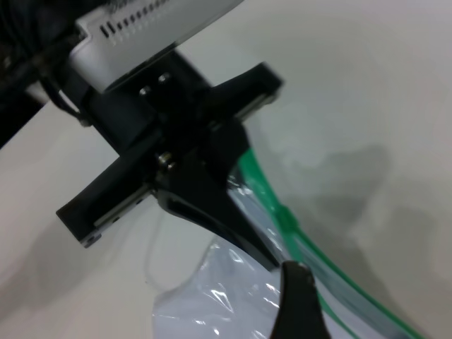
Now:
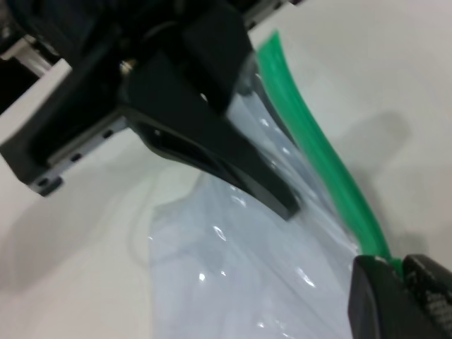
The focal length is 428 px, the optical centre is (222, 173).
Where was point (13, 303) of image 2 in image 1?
[46, 310]
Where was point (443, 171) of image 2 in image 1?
[409, 182]
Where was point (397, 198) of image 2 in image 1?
[373, 205]
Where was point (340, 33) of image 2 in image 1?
[325, 67]
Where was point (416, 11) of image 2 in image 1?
[388, 48]
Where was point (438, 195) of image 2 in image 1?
[405, 201]
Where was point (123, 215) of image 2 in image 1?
[143, 229]
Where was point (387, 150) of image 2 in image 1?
[364, 166]
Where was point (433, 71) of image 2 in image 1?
[402, 99]
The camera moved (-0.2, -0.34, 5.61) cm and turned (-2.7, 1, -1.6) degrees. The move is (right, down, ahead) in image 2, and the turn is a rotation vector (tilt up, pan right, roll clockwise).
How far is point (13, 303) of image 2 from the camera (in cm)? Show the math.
Match in image 1: (46, 310)
Lens distortion: small
With the camera's turn undone = (46, 310) rotated by (2.7, -1, 1.6) degrees = (36, 284)
Shift in x = 36 - 13 = 23 px
Pixels from centre = 36 - 222 = -186 px
Depth = (focal length * move right - pixels from centre * move ahead) / shift = (428 * (-0.2) - (-186) * 5.61) / 23 = (-85.6 - (-1043.46)) / 23 = 957.86 / 23 = 41.6 cm
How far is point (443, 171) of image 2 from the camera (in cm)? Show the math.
Match in image 1: (409, 182)
Lens distortion: small
With the camera's turn undone = (409, 182) rotated by (2.7, -1, 1.6) degrees = (400, 167)
Shift in x = 400 - 443 = -43 px
Pixels from centre = 400 - 222 = 178 px
Depth = (focal length * move right - pixels from centre * move ahead) / shift = (428 * (-0.2) - 178 * 5.61) / (-43) = (-85.6 - 998.58) / (-43) = -1084.18 / (-43) = 25.2 cm
